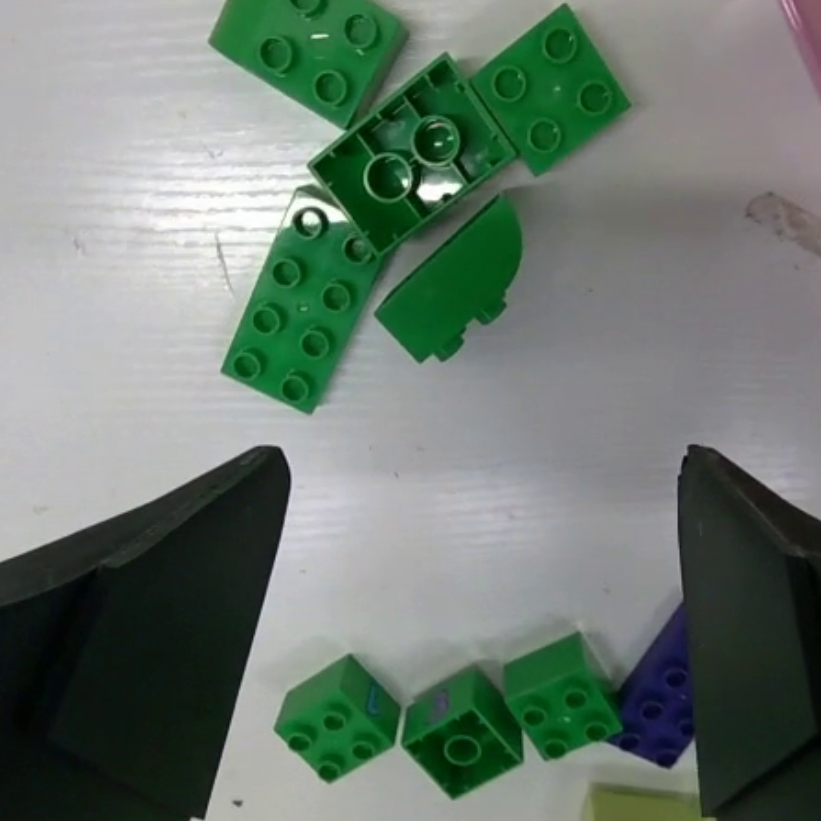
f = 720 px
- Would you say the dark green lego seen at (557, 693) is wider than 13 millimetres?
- Yes
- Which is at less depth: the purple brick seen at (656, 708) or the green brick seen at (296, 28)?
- The green brick
